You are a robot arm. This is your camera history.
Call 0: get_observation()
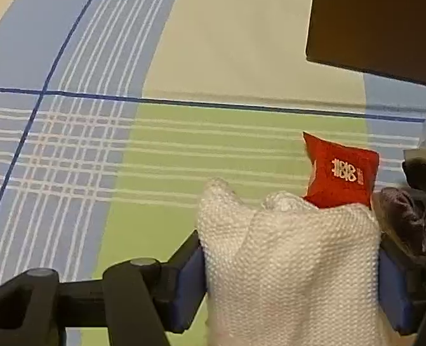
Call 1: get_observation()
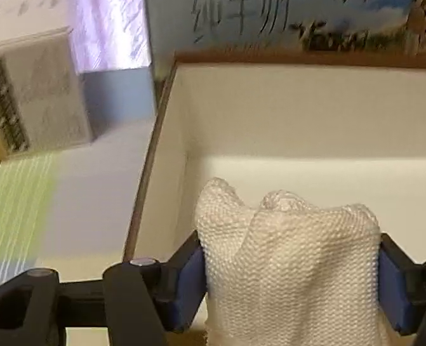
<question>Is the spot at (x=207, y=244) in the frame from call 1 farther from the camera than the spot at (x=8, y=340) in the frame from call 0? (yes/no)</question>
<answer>Yes</answer>
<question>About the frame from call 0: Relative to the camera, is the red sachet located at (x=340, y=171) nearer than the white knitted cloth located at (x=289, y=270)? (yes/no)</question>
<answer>No</answer>
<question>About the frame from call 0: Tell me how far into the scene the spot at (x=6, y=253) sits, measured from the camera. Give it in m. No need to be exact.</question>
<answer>Approx. 0.25 meters</answer>
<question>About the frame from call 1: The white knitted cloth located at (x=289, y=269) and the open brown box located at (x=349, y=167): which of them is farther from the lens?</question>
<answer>The open brown box</answer>
